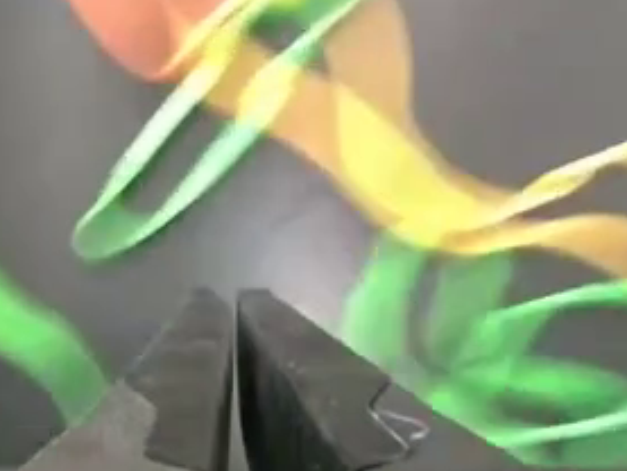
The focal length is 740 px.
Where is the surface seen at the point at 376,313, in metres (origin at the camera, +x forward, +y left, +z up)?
(0.163, -0.013, -0.016)

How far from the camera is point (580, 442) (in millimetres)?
167

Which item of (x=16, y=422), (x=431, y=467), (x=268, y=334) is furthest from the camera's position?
(x=16, y=422)

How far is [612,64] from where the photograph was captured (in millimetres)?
191

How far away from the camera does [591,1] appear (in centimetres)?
19.5

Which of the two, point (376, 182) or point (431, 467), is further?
point (376, 182)

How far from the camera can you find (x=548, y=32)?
190 mm

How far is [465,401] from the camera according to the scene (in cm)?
16.3

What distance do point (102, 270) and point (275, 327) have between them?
0.236ft

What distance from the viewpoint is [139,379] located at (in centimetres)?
7.4

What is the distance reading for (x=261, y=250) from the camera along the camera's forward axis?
161mm

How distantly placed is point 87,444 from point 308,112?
4.69 inches

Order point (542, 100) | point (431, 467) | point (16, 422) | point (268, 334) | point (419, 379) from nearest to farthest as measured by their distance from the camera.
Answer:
point (431, 467) < point (268, 334) < point (16, 422) < point (419, 379) < point (542, 100)

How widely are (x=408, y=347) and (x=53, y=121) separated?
0.300 ft

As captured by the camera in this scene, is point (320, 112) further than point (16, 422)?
Yes

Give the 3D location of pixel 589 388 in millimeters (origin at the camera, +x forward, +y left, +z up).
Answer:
(170, -57, -32)

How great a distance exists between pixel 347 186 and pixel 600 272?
0.192ft

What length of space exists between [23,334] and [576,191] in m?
0.13

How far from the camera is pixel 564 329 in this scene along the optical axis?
6.76 inches

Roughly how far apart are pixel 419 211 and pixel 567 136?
0.04 m

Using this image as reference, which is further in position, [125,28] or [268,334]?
[125,28]

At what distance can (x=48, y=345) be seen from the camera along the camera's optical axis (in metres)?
0.15

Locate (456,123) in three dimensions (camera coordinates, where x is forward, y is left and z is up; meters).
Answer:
(0.178, -0.032, 0.026)
